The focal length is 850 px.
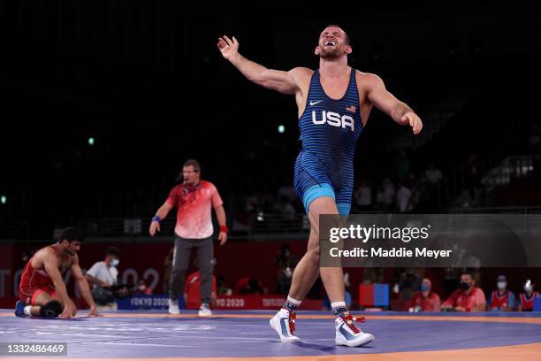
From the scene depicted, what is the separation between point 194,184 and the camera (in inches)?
398

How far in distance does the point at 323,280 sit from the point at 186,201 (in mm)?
5232

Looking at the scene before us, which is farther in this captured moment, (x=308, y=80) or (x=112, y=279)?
(x=112, y=279)

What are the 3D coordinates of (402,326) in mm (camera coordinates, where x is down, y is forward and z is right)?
(1182, 6891, 1074)

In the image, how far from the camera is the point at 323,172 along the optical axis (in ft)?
17.3

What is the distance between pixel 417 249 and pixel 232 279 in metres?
4.13

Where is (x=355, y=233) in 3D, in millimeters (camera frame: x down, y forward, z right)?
(923, 14875, 1497)

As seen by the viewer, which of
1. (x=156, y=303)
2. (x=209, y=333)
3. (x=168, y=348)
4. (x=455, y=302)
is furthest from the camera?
(x=156, y=303)

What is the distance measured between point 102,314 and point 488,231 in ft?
26.5

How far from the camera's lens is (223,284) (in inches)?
640

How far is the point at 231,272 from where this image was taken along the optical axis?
18297mm

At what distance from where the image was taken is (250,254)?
1798 cm

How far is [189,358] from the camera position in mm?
4172

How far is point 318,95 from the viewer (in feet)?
17.6

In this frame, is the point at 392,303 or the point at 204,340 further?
the point at 392,303

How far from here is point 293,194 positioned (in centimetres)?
1997

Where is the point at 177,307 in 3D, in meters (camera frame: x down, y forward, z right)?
(1.50, 10.05, -1.11)

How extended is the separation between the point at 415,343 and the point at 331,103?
5.10ft

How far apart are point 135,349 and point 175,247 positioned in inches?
214

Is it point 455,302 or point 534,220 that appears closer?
point 455,302

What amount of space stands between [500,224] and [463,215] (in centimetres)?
93

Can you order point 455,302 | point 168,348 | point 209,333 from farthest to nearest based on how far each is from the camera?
point 455,302
point 209,333
point 168,348

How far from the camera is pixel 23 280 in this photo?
9758 mm
